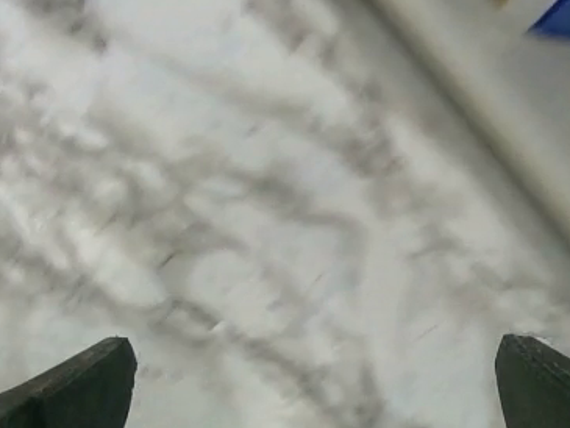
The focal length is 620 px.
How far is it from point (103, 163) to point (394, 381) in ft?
0.744

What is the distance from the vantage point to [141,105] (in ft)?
1.338

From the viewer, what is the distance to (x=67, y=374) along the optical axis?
11.7 centimetres

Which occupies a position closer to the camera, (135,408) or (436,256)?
(135,408)

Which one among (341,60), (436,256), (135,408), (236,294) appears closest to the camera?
(135,408)

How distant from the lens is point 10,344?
0.351 meters

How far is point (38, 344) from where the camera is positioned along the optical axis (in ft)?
1.160

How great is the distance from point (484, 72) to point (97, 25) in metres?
0.249

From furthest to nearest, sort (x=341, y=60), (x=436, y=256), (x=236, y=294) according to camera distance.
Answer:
(x=341, y=60)
(x=436, y=256)
(x=236, y=294)

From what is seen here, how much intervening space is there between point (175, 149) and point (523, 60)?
231 millimetres

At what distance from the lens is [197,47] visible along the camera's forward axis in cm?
42.7

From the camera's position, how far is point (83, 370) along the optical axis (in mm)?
121

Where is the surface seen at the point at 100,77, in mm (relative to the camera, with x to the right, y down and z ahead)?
(-115, -85, 408)

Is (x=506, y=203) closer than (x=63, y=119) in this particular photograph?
No

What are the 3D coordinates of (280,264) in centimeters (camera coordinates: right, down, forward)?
(-0.2, 3.3, 39.3)

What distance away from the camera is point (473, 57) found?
1.271 ft

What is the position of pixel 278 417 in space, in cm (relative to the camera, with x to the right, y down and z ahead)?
(-0.4, 12.3, 36.4)

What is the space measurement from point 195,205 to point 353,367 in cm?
14.2

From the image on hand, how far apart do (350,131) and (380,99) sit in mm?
36

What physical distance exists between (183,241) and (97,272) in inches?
2.09

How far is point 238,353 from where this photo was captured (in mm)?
371

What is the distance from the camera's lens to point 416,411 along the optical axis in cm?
37.9

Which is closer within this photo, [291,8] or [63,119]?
[63,119]
